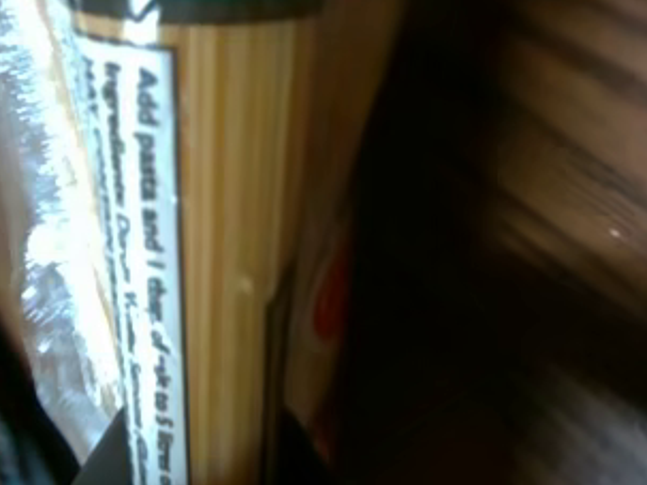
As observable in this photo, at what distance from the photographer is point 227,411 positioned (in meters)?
0.063

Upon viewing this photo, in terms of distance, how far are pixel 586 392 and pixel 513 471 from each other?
22 millimetres

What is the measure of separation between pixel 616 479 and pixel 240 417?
53mm

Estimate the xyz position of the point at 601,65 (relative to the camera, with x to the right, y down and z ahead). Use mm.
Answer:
(27, -18, 72)

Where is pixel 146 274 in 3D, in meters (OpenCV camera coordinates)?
(-0.015, 0.003, 0.057)

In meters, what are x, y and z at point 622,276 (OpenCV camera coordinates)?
(0.032, 0.003, 0.080)

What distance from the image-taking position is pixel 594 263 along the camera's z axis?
8.2 cm

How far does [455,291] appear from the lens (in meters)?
0.100

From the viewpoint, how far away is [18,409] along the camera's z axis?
39.4cm

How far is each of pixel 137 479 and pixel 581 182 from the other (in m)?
0.056

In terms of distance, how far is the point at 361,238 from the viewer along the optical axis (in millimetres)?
111

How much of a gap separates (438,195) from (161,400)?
4.9cm

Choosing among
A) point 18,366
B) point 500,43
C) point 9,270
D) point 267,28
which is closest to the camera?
point 267,28

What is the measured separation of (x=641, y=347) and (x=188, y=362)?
0.051m

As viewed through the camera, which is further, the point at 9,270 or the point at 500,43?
the point at 9,270

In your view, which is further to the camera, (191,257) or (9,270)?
(9,270)

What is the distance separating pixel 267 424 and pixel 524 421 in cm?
4.8

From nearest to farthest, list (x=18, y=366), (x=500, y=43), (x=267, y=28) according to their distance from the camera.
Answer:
(x=267, y=28), (x=500, y=43), (x=18, y=366)

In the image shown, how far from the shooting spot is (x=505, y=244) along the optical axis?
0.296 feet

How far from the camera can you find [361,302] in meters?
0.117

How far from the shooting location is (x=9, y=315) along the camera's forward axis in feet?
1.250

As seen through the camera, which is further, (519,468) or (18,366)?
(18,366)

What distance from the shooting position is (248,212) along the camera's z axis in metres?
0.055
